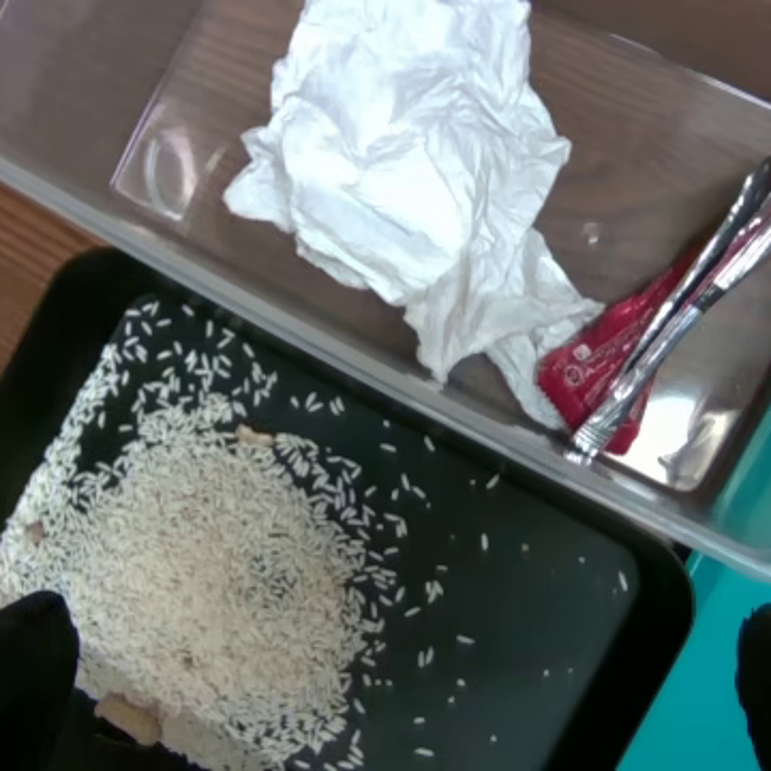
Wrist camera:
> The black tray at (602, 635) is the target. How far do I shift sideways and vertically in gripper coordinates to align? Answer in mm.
77 mm right and 138 mm down
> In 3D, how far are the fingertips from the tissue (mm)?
214 mm
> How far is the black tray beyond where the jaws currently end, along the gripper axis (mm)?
134 mm
